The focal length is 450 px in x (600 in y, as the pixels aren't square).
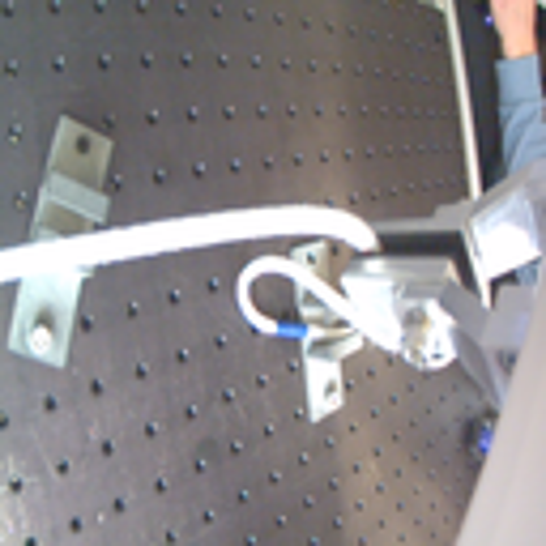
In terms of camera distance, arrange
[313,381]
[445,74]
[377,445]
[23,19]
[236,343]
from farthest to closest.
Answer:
[445,74], [377,445], [313,381], [236,343], [23,19]

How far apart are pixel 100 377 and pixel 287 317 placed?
123 millimetres

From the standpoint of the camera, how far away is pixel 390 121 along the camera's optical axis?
0.362 meters

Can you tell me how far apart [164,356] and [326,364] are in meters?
0.118

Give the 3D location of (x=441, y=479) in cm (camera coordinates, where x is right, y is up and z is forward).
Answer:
(17.0, -15.4, 40.3)

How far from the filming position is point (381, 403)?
1.135 ft

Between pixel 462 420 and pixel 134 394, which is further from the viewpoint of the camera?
pixel 462 420

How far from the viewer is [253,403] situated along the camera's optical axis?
0.273 metres

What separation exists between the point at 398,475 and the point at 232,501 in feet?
0.557

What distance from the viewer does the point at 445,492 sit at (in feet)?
1.338

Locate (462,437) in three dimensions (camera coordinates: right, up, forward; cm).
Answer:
(20.2, -12.9, 42.8)

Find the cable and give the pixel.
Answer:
[194, 232]

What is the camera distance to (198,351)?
0.251 meters

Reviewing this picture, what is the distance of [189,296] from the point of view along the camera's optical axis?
249 millimetres

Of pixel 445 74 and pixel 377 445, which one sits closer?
pixel 377 445

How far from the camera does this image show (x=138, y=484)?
226 millimetres

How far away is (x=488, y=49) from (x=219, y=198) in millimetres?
445

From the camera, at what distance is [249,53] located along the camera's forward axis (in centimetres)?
27.6
